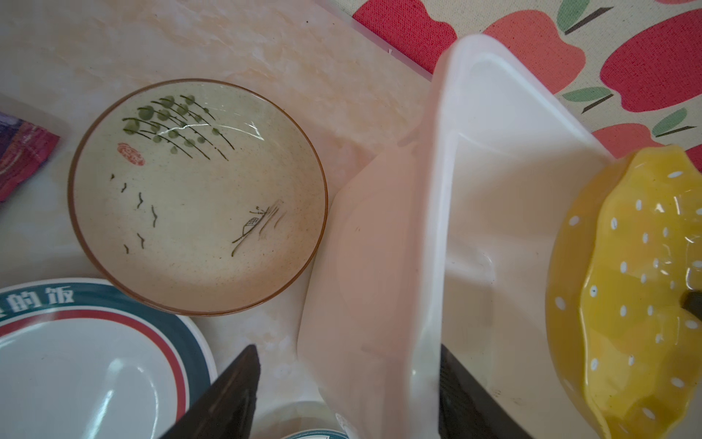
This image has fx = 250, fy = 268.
* **estimated 3D distance, the point at (605, 212) to the point at (516, 151):** 9 cm
* **distance between the point at (443, 19) and the point at (289, 100):** 26 cm
* **viewer distance to the point at (440, 354):** 8 cm
